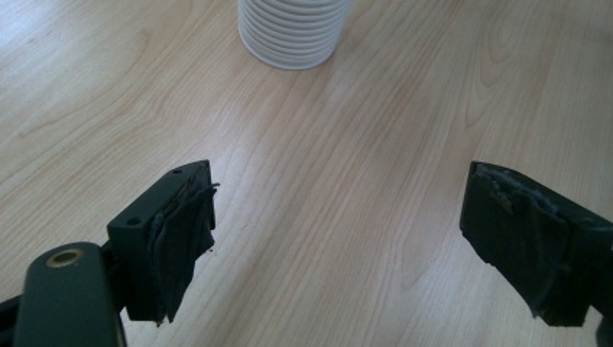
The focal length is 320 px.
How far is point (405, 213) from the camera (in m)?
0.194
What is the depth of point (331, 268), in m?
0.174
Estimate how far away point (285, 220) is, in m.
0.179
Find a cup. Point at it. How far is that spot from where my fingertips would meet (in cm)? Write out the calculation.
Where the fingertips would meet: at (333, 194), depth ≈ 11.4 cm
Cup: at (289, 29), depth ≈ 18.7 cm
Ahead = object depth − fingertip depth = 18.7 − 11.4 = 7.3 cm
Right of the fingertips ≈ -2.0 cm
Down from the fingertips ≈ -9.4 cm
Straight-line distance = √(ahead² + right² + down²) = √(7.3² + (-2.0)² + (-9.4)²) = 12.1 cm
